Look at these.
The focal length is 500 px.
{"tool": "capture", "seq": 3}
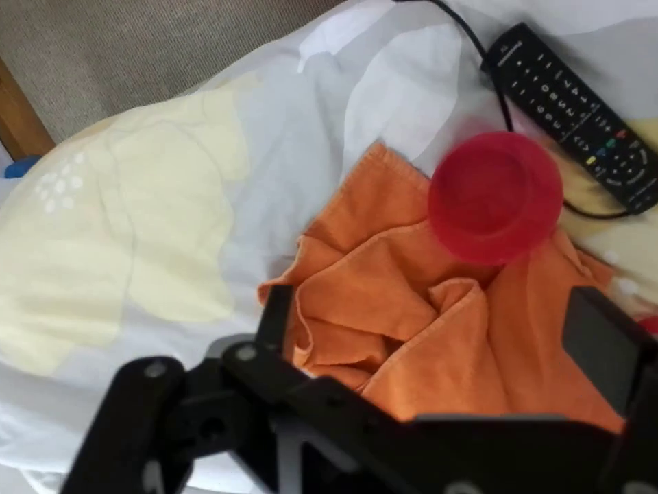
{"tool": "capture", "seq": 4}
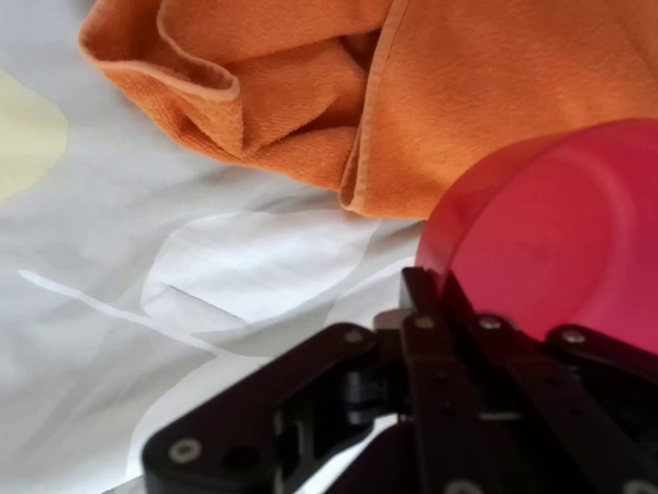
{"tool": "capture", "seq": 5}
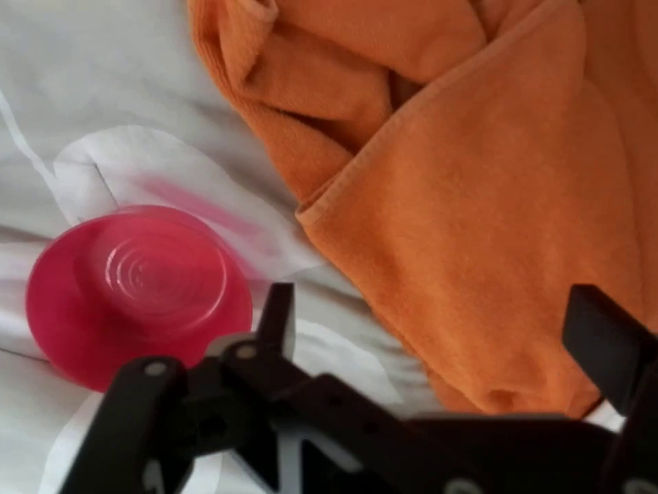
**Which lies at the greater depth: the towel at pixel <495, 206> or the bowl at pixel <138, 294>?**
The bowl

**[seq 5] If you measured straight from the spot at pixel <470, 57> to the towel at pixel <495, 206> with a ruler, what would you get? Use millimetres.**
Approx. 89mm

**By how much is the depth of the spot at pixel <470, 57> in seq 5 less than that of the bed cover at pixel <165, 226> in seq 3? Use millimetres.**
217mm

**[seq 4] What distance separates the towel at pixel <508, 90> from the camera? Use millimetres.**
Approx. 279mm

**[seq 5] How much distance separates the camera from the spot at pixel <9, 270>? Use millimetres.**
Approx. 275mm

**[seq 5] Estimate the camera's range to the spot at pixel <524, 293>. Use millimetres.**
Approx. 274mm

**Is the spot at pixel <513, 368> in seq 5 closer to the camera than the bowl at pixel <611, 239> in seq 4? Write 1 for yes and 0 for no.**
0

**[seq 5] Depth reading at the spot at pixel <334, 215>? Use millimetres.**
Approx. 297mm

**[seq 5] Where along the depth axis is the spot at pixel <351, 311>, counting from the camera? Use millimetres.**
Approx. 345mm

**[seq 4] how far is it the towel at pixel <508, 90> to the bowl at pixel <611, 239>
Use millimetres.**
Approx. 117mm

